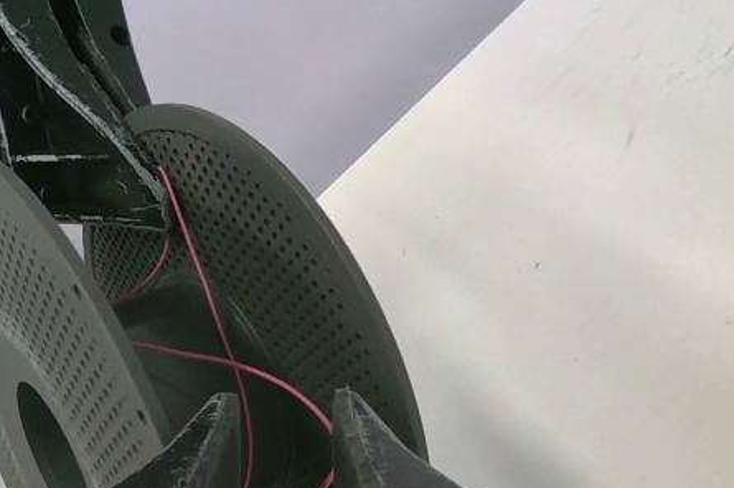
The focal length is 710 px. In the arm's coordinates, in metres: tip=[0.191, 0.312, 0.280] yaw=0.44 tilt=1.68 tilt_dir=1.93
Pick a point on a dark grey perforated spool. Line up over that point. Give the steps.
Dark grey perforated spool: at (272, 251)
Spot straight below the gripper: below the picture
Gap right in the picture ≈ -0.006 m
Gap up in the picture ≈ 0.060 m
Picture right, in the arm's axes = (cos(yaw), sin(yaw)) = (cos(0.44), sin(0.44)) = (0.905, 0.426)
Picture up, in the arm's axes = (-sin(yaw), cos(yaw)) = (-0.426, 0.905)
Move = gap right · picture right + gap up · picture up = -0.006 · (0.905, 0.426) + 0.060 · (-0.426, 0.905) = (-0.031, 0.052) m
Goal = tip + move = (0.191, 0.312) + (-0.031, 0.052) = (0.160, 0.364) m
Distance to move = √((-0.031)² + 0.052²) = 0.061 m
Already lined up (within 0.02 m)? 0.061 ≥ 0.02, so no
